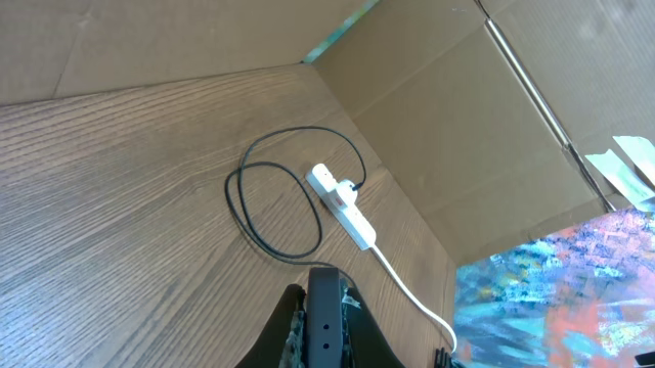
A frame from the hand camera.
Tell me whether the surface at (476, 20) is closer to the camera than the surface at (249, 268). Answer yes or no.

No.

Tell me whether the surface at (321, 82) is closer to the camera than the surface at (46, 145). Answer yes or no.

No.

Tell me whether the surface at (92, 217) is closer to the camera than the surface at (296, 134). Answer yes or no.

Yes.

does the surface at (103, 315) sit further than 60 cm away from the lens
Answer yes or no.

No.

Please determine how far apart the surface at (103, 315) and the surface at (296, 134) are.

51.2 cm.

